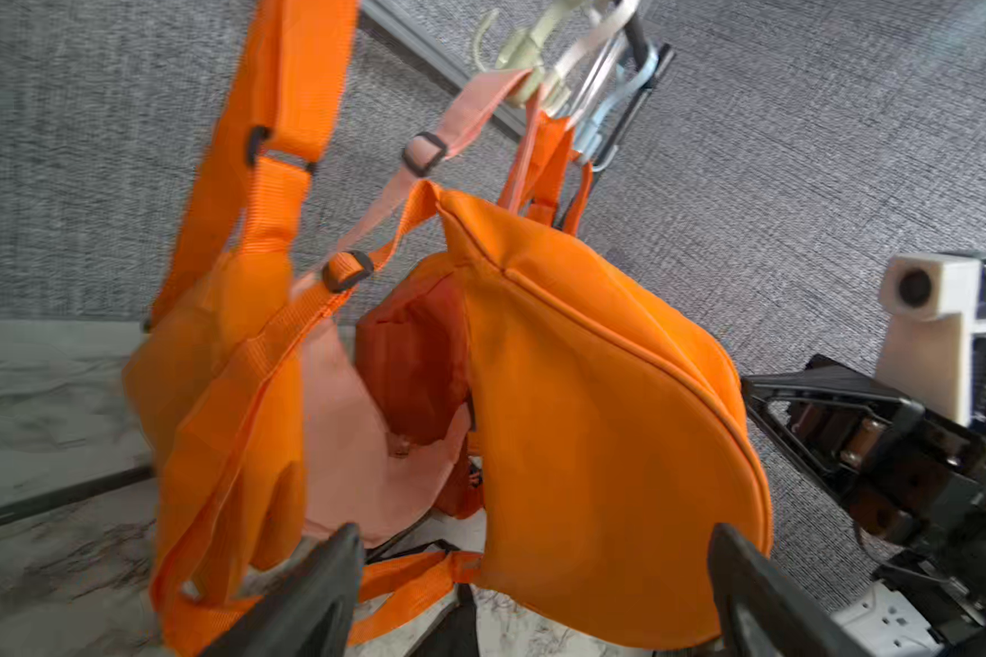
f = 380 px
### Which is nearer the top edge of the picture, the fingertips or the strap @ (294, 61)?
the strap @ (294, 61)

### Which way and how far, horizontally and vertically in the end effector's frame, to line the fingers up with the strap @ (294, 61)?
94 mm to the left, 109 mm up

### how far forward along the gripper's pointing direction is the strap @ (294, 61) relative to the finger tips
117 mm

